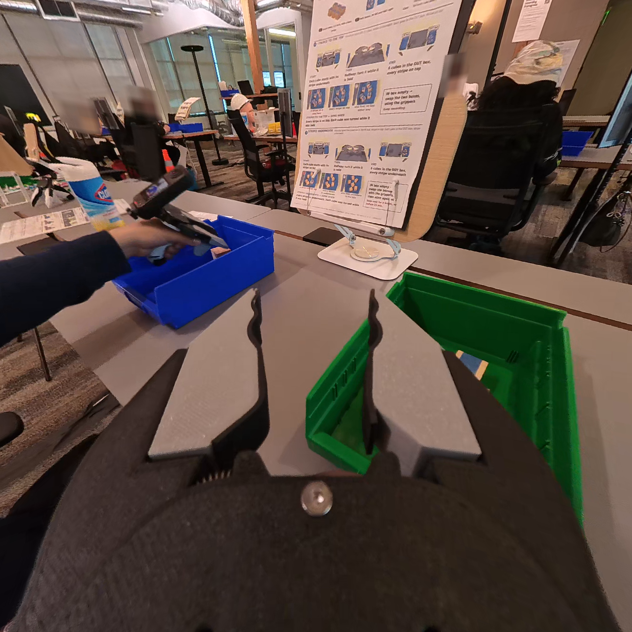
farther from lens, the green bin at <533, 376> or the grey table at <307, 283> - the grey table
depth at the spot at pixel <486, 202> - 65 in
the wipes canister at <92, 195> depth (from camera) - 30 in
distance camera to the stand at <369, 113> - 19 in
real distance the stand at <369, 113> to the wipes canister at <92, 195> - 31 in
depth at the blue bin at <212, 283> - 20 in
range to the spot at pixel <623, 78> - 146 in
